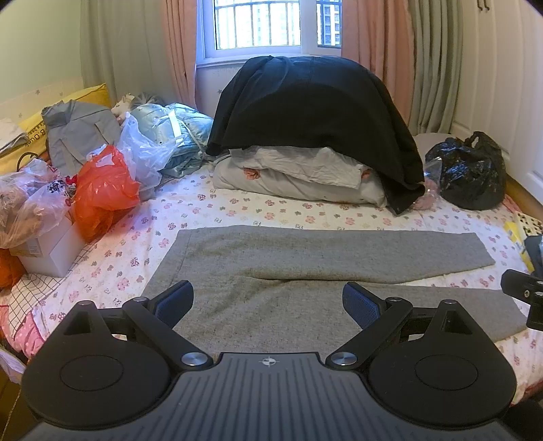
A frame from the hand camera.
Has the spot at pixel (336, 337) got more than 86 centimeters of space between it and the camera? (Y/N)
N.
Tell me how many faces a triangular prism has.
Five faces
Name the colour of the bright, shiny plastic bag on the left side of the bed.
Red-orange
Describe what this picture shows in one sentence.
A black gripper reaches over a bed with a floral sheet, where a pair of grey trousers is laid out among plastic bags and a large dark cloth near a curtained window.
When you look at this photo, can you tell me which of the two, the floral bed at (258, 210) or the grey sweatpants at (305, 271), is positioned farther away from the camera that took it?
The floral bed.
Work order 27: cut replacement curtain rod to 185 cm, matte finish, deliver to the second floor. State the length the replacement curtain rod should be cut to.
185 cm
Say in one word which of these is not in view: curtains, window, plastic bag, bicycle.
Bicycle
